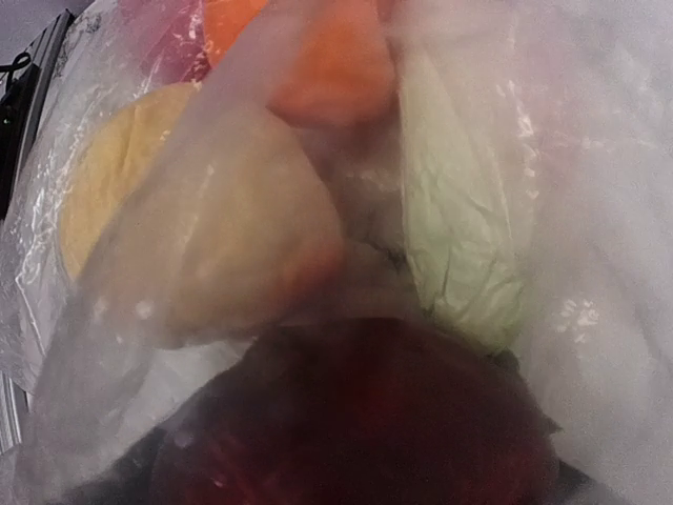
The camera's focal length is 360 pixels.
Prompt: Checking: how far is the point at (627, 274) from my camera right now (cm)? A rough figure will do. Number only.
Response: 9

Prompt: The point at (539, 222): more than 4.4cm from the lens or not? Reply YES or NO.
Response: YES

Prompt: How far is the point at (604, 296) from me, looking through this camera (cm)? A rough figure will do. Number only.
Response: 9

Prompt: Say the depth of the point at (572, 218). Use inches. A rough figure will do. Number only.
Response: 4

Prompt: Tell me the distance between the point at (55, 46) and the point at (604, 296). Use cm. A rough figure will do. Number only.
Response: 50

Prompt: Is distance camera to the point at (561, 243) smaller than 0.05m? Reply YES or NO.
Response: NO

